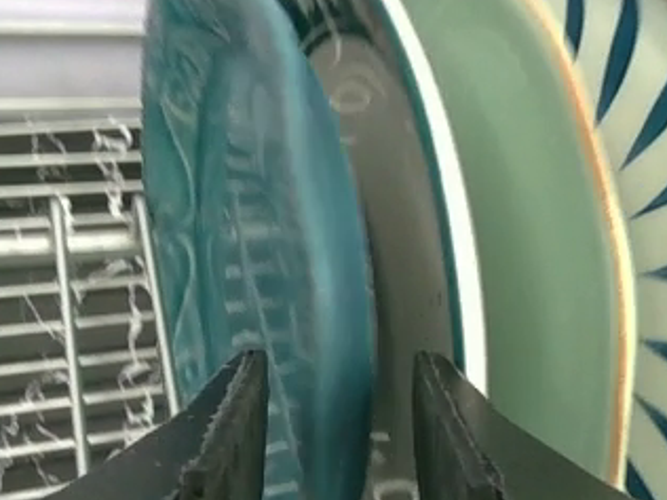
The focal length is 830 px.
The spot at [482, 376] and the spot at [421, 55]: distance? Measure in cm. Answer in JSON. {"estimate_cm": 6.1}
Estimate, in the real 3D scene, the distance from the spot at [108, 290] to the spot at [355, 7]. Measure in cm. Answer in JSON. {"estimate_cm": 38.9}
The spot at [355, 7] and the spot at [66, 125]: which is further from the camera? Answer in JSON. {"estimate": "spot at [66, 125]"}
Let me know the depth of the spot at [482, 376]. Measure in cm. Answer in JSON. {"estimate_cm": 14.1}
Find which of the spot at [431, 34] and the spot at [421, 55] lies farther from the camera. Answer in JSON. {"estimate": "spot at [431, 34]"}
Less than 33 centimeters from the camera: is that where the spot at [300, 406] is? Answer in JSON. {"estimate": true}
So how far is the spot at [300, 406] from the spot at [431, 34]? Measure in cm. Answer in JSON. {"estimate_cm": 10.3}
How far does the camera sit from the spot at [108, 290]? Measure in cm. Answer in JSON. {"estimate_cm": 53.0}
